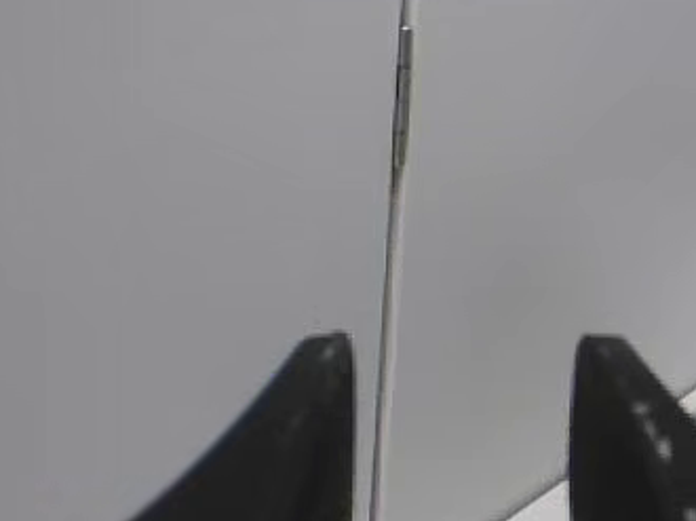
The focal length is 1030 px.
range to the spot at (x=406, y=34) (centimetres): 29.4
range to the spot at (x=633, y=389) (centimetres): 10.1
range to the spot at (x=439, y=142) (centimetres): 32.2
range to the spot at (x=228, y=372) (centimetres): 30.5
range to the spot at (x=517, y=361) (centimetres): 40.8
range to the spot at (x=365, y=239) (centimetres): 32.0
